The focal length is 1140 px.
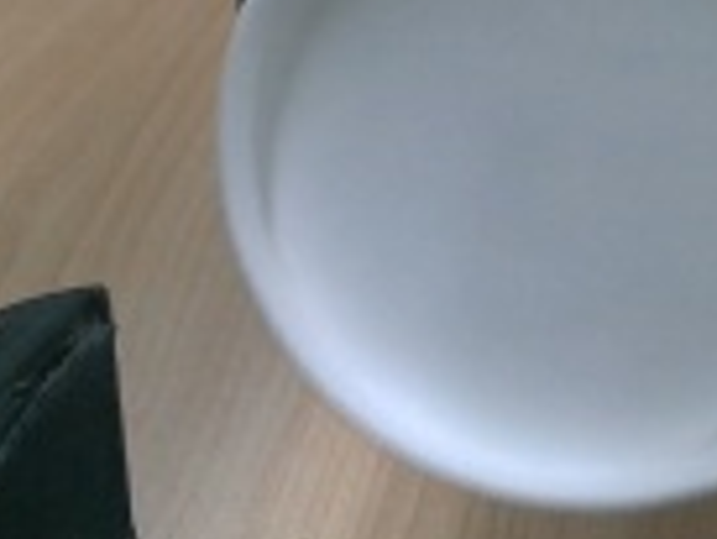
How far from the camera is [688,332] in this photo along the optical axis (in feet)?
0.389

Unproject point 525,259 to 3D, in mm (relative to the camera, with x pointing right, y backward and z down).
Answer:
(18, -119, -1)

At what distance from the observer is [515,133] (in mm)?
116

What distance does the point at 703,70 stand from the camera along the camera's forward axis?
4.38 inches

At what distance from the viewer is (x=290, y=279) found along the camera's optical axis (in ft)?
0.403

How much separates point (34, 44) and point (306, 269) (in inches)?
10.66

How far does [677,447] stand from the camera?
0.393 ft

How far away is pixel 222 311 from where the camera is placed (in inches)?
11.99

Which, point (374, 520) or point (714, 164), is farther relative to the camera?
point (374, 520)

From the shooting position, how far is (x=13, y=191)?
0.323 metres

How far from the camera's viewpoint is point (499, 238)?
11.9 centimetres

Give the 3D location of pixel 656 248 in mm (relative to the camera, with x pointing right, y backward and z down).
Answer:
(32, -117, -2)

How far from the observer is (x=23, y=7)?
37.8 cm

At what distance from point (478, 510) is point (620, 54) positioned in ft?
0.586

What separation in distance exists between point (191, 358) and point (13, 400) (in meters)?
0.217

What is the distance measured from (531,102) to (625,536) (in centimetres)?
18.2

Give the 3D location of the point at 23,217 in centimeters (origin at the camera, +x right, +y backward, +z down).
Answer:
(-9.0, -31.7, -1.4)

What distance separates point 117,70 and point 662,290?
275 mm
